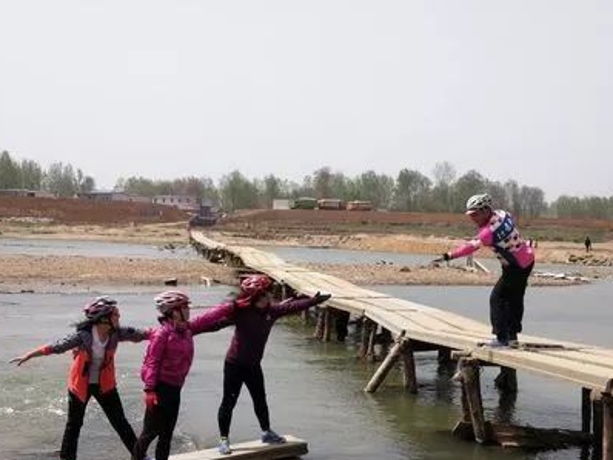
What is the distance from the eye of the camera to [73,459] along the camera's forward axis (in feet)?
27.9

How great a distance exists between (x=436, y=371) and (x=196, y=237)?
47.0 metres

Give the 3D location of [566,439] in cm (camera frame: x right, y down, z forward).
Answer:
(340, 274, 1095)

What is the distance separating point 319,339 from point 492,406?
7.75 meters

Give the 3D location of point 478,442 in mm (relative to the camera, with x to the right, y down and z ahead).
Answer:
(2248, 2781, 10941)

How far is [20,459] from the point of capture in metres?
9.45

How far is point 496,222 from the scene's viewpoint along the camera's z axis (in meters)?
9.28

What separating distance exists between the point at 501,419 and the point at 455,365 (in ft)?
13.4

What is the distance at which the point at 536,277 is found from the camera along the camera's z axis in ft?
145

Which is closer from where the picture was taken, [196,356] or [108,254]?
[196,356]

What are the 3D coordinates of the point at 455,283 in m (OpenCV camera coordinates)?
(7.02, 2.57, 40.07)

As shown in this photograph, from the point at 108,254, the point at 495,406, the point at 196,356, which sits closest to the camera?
the point at 495,406

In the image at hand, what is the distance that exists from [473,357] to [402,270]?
33.5 m

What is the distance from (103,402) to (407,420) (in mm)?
5426

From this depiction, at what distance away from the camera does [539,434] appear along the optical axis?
10.9 meters

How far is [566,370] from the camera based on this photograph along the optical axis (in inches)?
341

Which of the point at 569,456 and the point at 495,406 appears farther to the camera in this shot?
the point at 495,406

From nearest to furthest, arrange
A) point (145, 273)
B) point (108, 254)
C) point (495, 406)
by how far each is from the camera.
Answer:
point (495, 406) → point (145, 273) → point (108, 254)

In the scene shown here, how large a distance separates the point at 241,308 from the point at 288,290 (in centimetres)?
1736

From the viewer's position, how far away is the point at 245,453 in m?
9.17

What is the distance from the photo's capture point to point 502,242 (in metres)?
9.35

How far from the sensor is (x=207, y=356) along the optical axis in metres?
17.8

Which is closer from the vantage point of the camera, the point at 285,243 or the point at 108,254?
the point at 108,254
